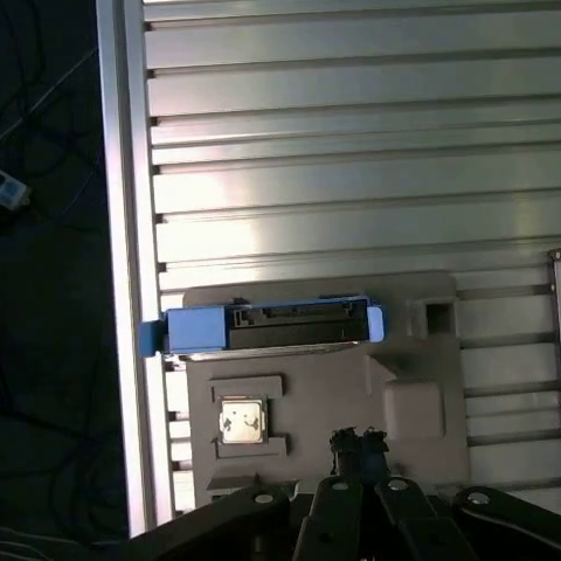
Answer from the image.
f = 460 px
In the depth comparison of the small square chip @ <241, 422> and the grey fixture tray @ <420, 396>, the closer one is the grey fixture tray.
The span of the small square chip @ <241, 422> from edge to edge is 4 cm.
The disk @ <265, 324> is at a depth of 22 cm.
